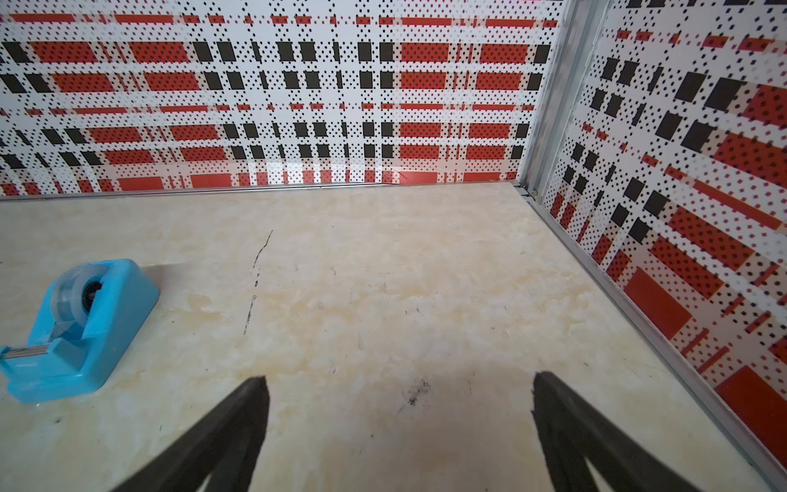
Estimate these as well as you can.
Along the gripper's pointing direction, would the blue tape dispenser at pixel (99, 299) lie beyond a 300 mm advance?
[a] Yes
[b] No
b
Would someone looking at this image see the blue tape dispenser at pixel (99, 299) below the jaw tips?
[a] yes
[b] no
b
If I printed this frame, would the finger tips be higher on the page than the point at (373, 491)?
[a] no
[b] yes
b
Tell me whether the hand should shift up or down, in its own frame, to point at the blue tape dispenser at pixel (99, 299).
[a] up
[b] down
b
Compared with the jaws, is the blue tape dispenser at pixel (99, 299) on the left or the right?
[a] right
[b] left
b
